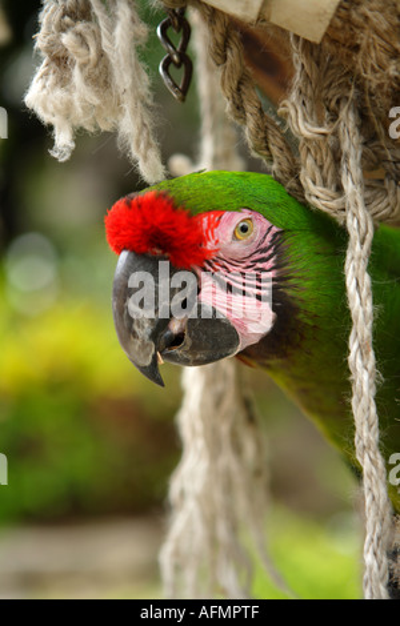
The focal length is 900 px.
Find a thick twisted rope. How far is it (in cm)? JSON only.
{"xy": [363, 360], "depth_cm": 39.6}
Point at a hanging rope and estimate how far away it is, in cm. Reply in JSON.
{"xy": [216, 428], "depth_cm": 58.4}
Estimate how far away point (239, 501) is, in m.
0.595
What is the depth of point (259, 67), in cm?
52.3
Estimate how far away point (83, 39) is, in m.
0.424
